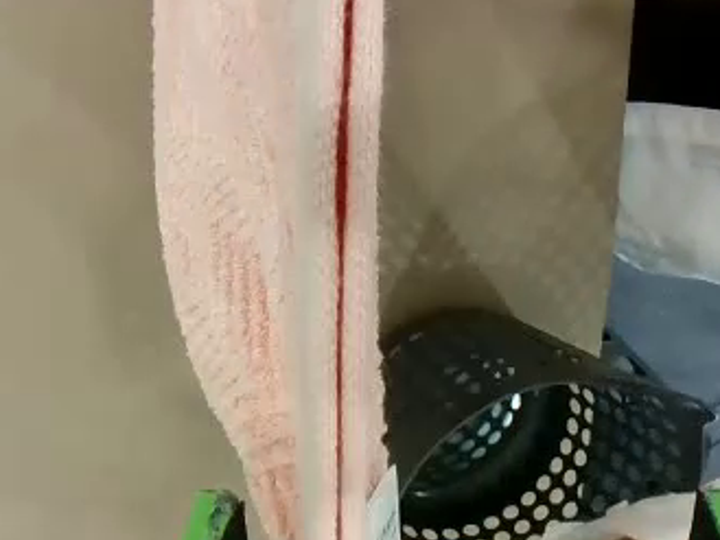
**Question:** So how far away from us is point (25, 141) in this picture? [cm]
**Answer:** 52.1 cm

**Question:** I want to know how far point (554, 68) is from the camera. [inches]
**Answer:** 23.9 in

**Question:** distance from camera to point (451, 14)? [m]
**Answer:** 0.574 m

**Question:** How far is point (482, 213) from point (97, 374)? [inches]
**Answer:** 12.9 in

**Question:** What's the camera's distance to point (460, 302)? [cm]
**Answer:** 64.6 cm

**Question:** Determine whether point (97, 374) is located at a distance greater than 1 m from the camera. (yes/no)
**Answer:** no

